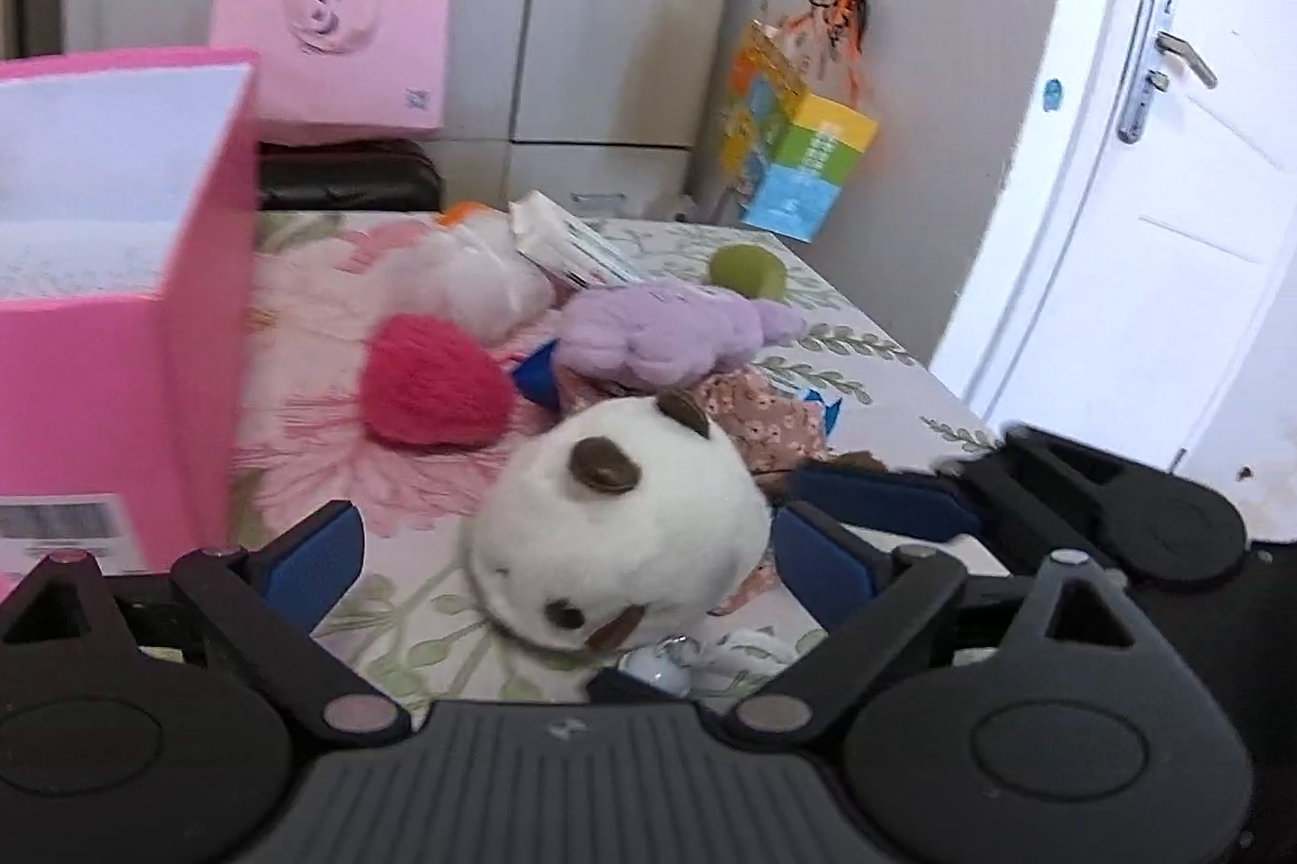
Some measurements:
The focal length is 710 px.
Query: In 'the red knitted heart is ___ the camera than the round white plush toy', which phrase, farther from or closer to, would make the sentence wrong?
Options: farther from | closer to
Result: closer to
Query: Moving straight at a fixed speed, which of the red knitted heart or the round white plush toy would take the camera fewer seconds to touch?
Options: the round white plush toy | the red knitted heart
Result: the round white plush toy
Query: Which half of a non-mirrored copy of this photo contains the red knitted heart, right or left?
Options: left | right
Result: left
